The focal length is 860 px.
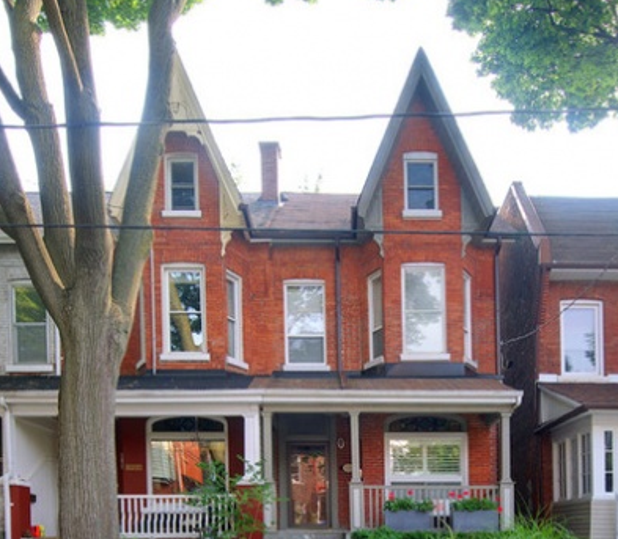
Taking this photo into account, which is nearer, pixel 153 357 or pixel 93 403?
pixel 93 403

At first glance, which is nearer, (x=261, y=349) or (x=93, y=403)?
(x=93, y=403)

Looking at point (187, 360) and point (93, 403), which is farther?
point (187, 360)

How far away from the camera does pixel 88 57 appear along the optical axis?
491 inches

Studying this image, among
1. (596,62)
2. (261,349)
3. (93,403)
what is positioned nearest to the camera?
(93,403)

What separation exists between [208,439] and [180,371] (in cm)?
181

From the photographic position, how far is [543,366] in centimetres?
1941

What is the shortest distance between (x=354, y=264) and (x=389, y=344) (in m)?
2.29

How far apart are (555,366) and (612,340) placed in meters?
1.43

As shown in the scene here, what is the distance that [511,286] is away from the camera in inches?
870

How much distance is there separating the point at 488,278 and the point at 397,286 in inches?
100

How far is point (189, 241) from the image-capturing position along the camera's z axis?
18.7 metres

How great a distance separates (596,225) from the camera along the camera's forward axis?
68.7ft

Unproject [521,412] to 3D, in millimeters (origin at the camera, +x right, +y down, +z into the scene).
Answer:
(5297, 3568, 21126)

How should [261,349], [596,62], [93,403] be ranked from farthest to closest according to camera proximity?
1. [261,349]
2. [596,62]
3. [93,403]

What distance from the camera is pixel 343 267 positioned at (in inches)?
768

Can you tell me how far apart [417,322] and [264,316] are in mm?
3440

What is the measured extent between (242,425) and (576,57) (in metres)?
10.1

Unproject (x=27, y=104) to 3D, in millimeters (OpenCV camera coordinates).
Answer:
(-3887, -2274, 12432)

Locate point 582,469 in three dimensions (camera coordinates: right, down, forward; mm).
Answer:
(5798, 4230, 17788)

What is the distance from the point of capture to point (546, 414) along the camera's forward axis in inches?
760

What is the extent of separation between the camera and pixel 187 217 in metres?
18.9

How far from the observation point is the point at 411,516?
620 inches
